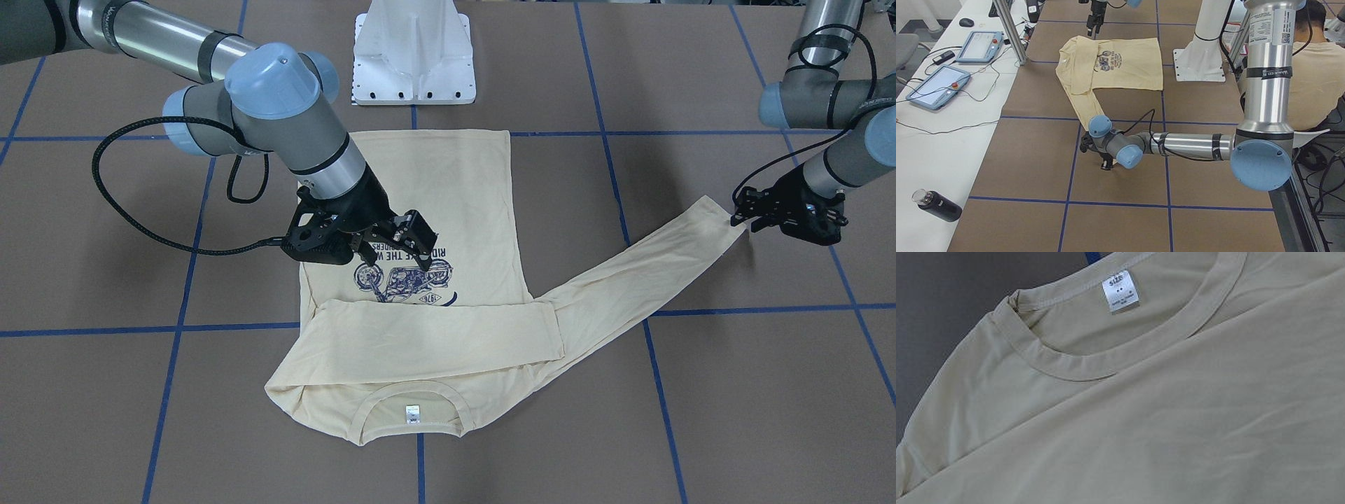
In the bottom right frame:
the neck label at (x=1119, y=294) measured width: 21 mm
